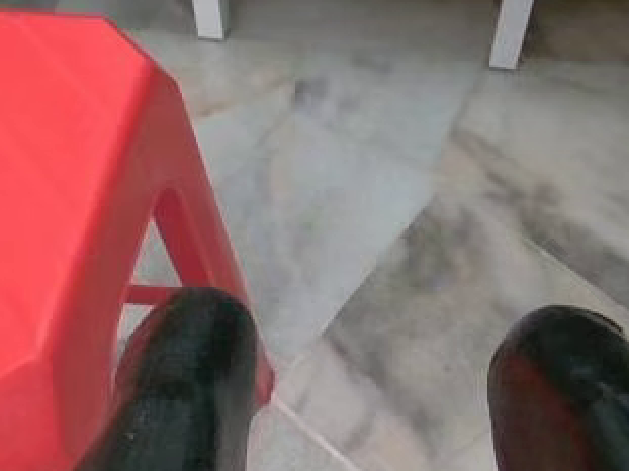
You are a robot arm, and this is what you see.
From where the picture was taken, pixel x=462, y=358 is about 82.9 cm away.
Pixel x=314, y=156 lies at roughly 101.2 cm from the camera.
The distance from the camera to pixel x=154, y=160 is 45.6 cm.
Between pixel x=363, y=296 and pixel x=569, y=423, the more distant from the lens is pixel x=363, y=296.
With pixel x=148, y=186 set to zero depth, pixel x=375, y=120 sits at 60.2 cm.
